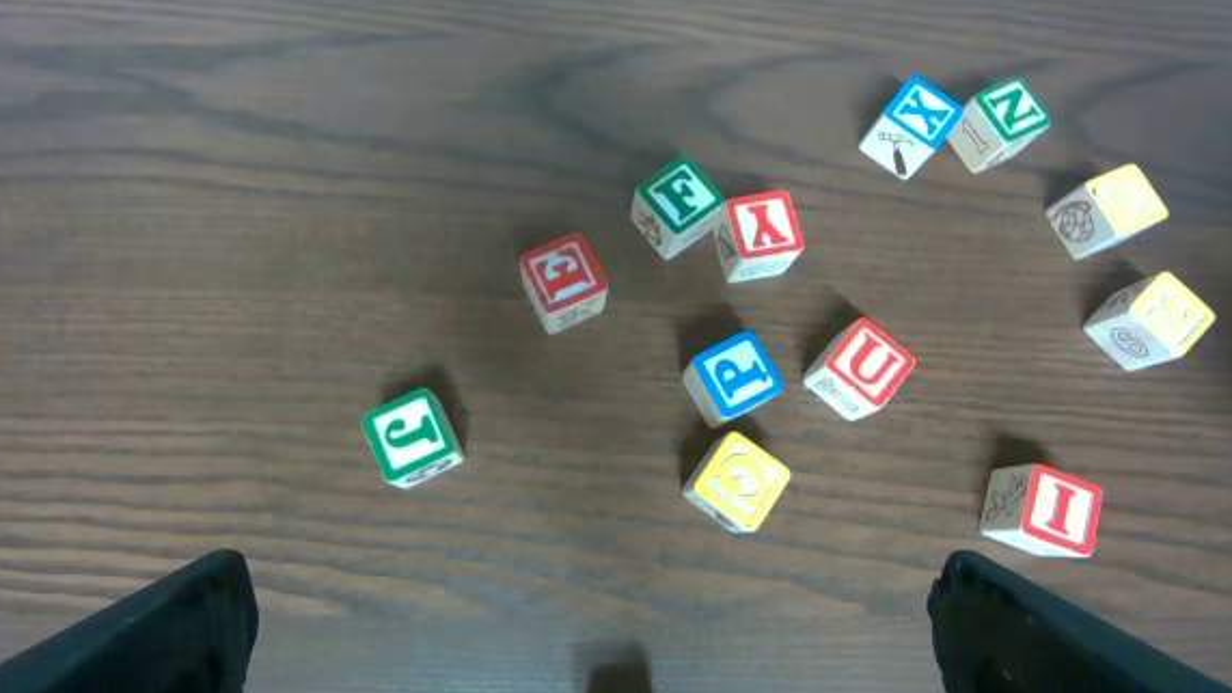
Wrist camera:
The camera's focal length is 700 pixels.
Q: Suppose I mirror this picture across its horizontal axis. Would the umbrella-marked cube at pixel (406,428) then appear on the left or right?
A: left
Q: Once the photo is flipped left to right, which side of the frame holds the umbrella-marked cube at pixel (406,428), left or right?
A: right
